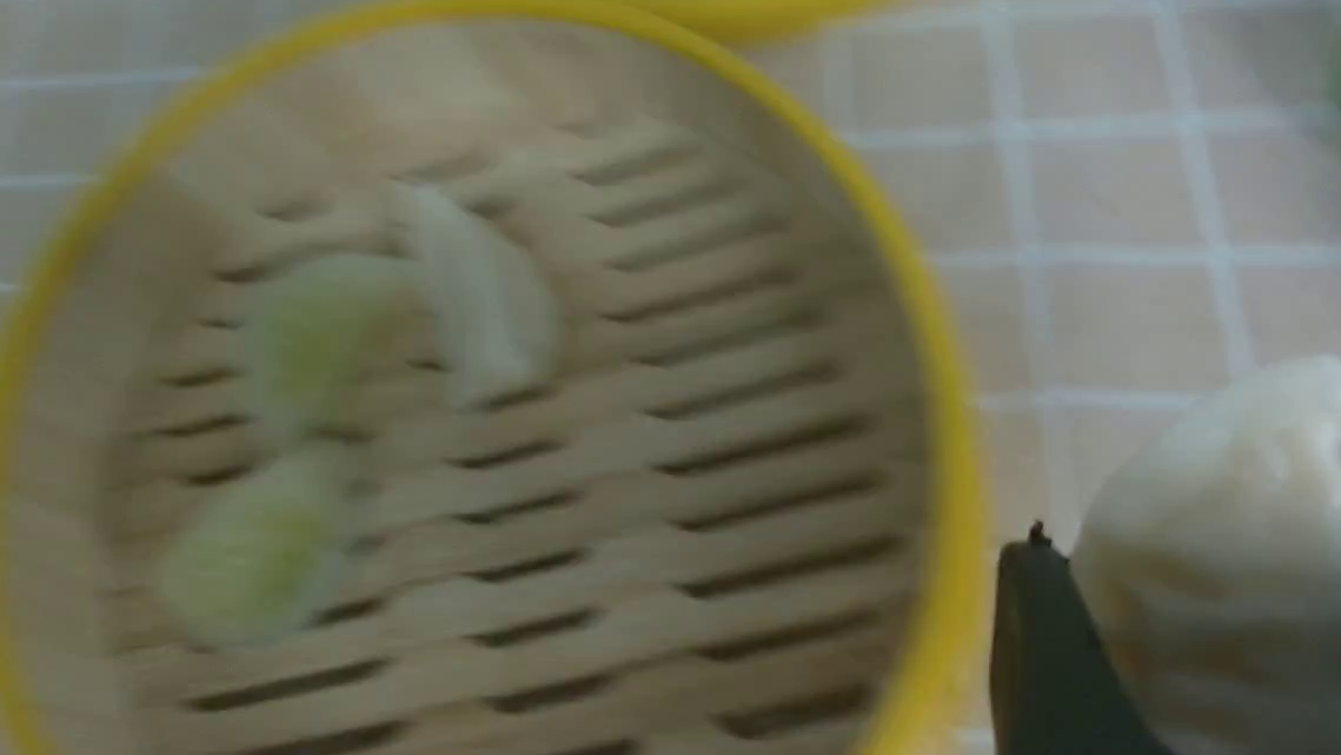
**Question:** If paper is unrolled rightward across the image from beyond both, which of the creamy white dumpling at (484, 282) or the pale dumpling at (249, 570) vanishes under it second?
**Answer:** the creamy white dumpling

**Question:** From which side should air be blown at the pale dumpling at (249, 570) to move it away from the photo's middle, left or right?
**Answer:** right

